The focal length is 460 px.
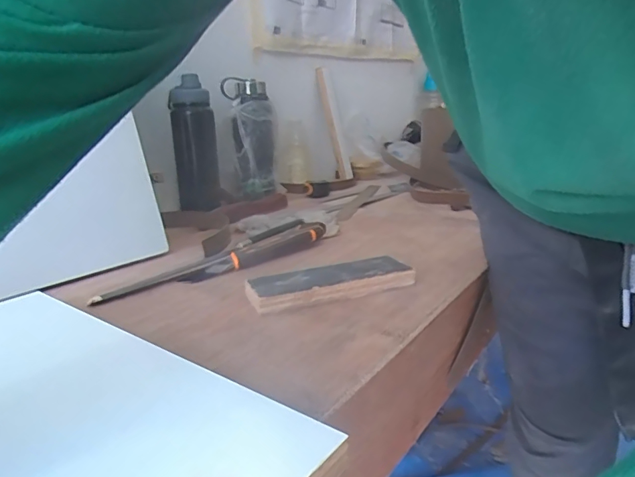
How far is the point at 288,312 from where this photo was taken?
448 mm

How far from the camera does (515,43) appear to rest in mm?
210

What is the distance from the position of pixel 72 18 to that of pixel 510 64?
7.74 inches

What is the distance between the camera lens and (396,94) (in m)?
1.507

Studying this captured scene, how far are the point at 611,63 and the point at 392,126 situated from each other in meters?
1.341

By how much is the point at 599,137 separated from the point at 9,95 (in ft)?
0.853

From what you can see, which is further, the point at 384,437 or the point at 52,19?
the point at 384,437

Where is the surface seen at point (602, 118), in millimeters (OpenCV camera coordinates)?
(127, -53, 204)

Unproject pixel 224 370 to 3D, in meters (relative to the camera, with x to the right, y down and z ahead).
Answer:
(-0.072, 0.102, 0.355)

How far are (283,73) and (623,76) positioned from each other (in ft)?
3.187

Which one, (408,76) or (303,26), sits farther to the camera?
(408,76)

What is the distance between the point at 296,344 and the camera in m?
0.393

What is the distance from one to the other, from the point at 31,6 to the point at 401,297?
38.8cm

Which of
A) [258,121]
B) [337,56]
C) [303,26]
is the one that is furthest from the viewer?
[337,56]

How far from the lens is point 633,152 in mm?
210

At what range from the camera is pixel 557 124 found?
21.8 centimetres

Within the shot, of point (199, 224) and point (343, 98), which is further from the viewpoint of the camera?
point (343, 98)

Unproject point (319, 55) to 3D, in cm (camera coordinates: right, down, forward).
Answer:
(0.6, -48.8, 122.3)

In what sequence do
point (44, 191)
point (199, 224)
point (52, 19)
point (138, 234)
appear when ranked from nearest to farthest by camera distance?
point (52, 19), point (44, 191), point (138, 234), point (199, 224)

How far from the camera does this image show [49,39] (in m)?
0.190

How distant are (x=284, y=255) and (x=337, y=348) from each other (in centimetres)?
24.9

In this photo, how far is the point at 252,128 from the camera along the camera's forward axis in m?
0.920

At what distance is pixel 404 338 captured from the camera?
398 mm
